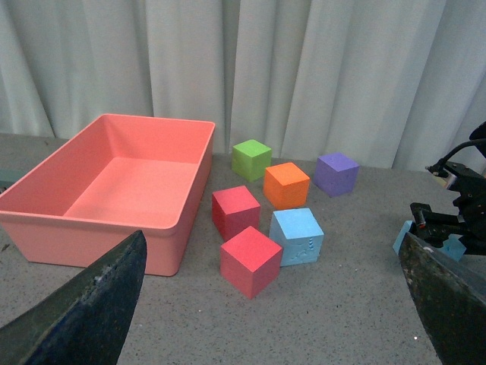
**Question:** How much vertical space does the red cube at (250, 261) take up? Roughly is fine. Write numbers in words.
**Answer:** Two inches

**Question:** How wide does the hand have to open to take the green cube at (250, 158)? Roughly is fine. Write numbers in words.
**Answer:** Three inches

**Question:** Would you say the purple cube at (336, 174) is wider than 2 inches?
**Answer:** Yes

